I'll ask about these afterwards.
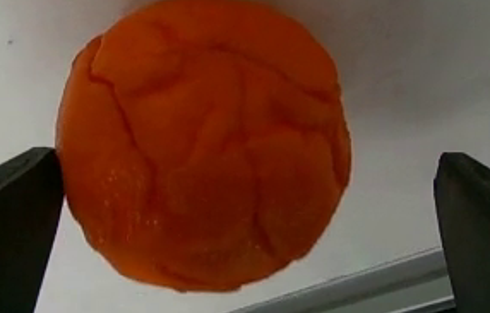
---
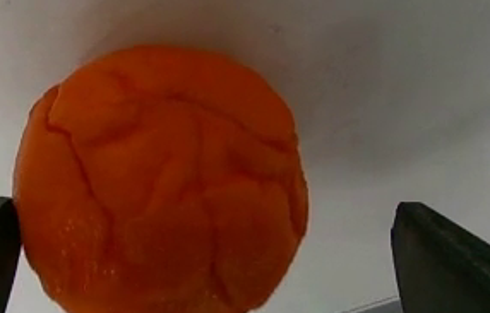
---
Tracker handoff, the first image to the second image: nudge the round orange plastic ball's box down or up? down
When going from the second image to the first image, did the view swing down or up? down
